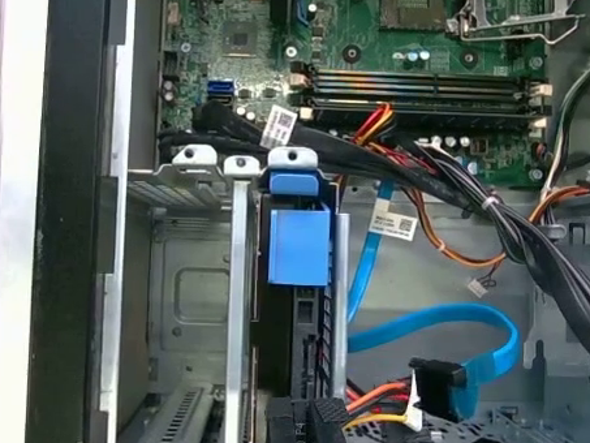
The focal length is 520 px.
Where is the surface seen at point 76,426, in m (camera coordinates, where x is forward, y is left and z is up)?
(0.156, 0.068, -0.064)

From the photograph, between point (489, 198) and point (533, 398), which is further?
point (533, 398)

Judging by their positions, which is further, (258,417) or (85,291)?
(258,417)

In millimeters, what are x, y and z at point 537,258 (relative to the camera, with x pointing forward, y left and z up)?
(255, -117, -18)

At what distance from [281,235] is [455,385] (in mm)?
73

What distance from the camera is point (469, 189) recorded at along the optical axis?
0.267m

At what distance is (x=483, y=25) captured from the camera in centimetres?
32.9

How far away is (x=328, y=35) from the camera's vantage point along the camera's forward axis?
33.0 cm

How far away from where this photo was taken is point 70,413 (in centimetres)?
15.7

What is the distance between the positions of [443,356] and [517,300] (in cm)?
6.1

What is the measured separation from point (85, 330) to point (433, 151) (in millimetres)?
210

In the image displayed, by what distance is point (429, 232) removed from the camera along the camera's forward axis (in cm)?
31.4

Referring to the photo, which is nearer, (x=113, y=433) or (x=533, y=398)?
(x=113, y=433)

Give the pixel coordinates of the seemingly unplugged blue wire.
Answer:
(429, 317)

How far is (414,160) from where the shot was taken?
0.897ft

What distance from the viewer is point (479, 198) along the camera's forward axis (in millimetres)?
263

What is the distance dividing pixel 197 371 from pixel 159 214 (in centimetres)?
10.3

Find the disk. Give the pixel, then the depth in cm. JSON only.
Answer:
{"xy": [297, 246], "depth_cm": 18.1}

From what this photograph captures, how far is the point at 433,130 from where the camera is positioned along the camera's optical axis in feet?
1.068
